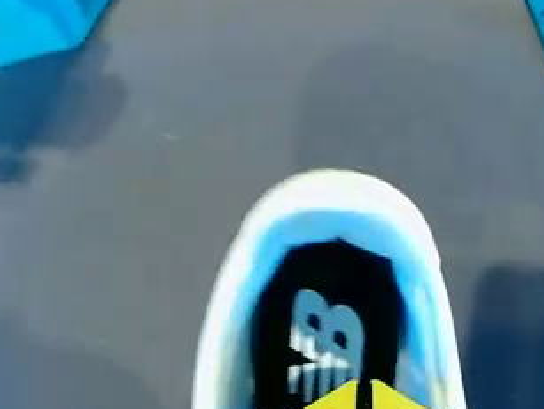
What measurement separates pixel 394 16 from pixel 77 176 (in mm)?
263

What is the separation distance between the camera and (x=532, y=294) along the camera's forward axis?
18.2 centimetres

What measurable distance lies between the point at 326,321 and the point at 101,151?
0.19 meters

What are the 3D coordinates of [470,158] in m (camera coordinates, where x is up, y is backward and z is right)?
(0.033, -0.216, 0.126)

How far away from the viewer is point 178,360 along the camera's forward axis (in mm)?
189

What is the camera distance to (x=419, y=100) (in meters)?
0.23

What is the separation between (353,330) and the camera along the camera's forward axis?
127 millimetres

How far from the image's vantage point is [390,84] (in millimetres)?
239

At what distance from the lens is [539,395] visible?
160 mm

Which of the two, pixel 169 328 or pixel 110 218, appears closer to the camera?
pixel 169 328

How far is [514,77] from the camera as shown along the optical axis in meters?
0.24

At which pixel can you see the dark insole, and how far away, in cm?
(325, 316), 12.9 cm

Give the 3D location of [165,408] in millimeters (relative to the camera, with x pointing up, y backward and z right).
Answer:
(-108, -180, -65)

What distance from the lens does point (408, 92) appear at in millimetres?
236

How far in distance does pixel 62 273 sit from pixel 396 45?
279 mm

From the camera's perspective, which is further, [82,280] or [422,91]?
[422,91]
